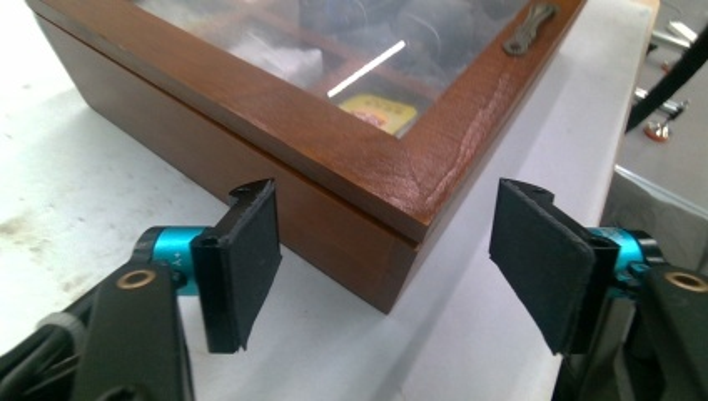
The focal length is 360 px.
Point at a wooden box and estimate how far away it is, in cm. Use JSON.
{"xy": [369, 129], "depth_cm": 11.0}
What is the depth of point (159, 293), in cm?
6.1
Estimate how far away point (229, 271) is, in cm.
7.2
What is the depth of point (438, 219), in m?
0.105
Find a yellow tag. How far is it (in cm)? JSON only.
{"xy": [384, 112], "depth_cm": 13.6}
